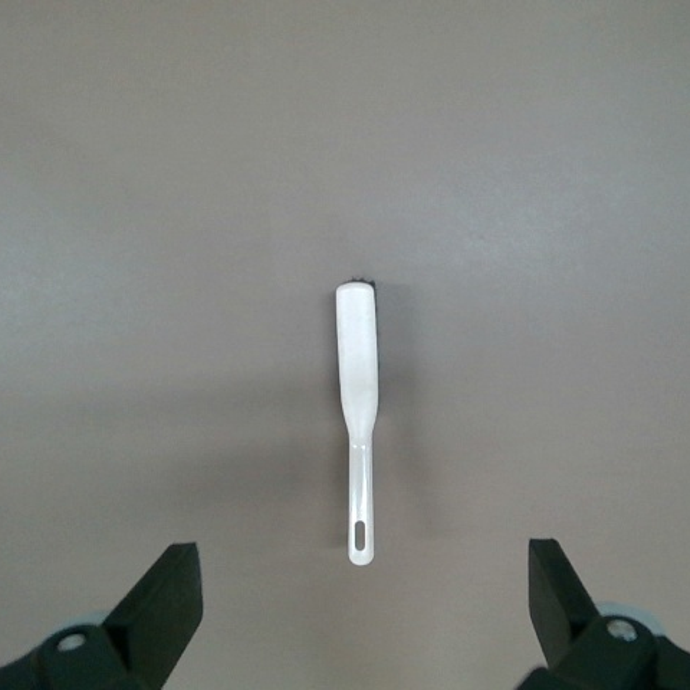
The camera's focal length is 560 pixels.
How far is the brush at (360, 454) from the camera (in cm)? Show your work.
Actual size: about 28.4 cm
Edges: (354, 280), (365, 563)
Size in the image = sqrt((365 - 354)^2 + (563 - 280)^2) = 283 px
Depth = focal length * actual size / size in the image = 560 * 28.4 / 283 = 56.2 cm
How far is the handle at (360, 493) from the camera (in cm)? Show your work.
Actual size: about 12.1 cm
Edges: (360, 442), (360, 564)
Size in the image = 564 - 442 = 122 px
Depth = focal length * actual size / size in the image = 560 * 12.1 / 122 = 55.5 cm
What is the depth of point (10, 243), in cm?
60.2
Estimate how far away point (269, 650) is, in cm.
64.3
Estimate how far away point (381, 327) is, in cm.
60.2
